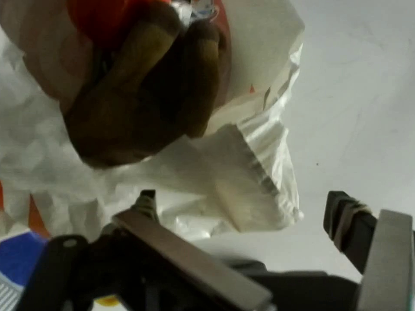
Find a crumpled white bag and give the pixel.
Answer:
(25,159)

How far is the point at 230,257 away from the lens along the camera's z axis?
35.1cm

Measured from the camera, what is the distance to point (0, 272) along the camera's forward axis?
33.1 cm

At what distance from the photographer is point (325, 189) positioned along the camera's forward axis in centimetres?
34.1

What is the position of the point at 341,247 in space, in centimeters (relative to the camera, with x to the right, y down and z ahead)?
(6.1, 4.2, 15.1)

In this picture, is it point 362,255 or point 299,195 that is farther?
point 299,195

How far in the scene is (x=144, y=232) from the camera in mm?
106

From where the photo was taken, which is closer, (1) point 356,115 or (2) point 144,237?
(2) point 144,237

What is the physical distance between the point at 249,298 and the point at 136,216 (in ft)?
0.195

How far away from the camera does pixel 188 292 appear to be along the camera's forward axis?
8.1cm

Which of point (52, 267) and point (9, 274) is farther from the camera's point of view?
point (9, 274)

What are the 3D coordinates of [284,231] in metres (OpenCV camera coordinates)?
(0.081, 0.080, 0.343)

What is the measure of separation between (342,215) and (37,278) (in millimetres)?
129

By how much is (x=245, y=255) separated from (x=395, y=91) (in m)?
0.221

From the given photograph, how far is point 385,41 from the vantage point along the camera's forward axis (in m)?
0.308

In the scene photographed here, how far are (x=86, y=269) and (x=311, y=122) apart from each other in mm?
279

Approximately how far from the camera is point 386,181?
1.111ft

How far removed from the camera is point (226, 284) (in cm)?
7.9
